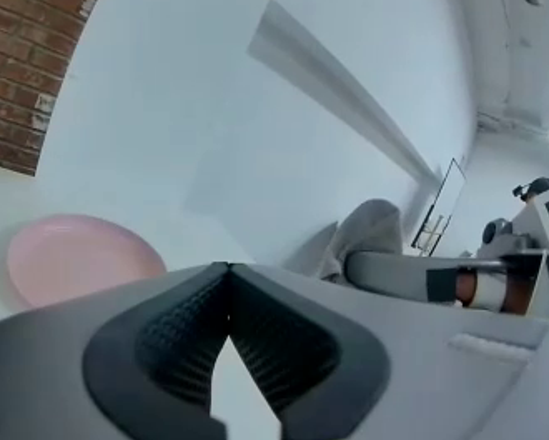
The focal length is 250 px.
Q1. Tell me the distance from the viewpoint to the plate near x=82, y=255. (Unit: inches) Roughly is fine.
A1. 14 inches.

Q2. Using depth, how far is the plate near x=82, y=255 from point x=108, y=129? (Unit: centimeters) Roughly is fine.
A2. 31 centimeters.

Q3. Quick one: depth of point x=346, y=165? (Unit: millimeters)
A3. 1642 millimeters.

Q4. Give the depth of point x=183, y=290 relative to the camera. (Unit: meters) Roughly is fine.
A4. 0.09 meters.

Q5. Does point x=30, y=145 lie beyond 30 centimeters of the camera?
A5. Yes.

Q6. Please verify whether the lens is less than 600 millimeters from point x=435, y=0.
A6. No.

